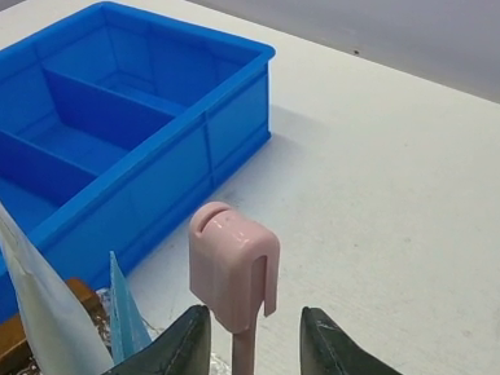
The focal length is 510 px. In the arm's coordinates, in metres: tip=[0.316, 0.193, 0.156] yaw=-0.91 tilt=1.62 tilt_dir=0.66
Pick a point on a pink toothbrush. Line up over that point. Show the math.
Pink toothbrush: pixel (233, 252)
Where the gripper would land: (254, 320)
Error right in the image ~ -0.004 m
Error up in the image ~ -0.006 m (as if seen from straight overhead; perspective puts the point's pixel above the landing spot)
Image right, in the arm's axes = (cos(yaw), sin(yaw)) = (cos(-0.91), sin(-0.91)) = (0.614, -0.790)
Image up, in the arm's axes = (-sin(yaw), cos(yaw)) = (0.790, 0.614)
Move = error right * image right + error up * image up = -0.004 * (0.614, -0.790) + (-0.006) * (0.790, 0.614) = (-0.007, -0.001) m
New position = tip + move = (0.316, 0.193) + (-0.007, -0.001) = (0.309, 0.192) m
Distance to move = sqrt((-0.007)**2 + (-0.001)**2) = 0.007 m
Lined up before moving (within 0.02 m)? 0.007 < 0.02, so yes
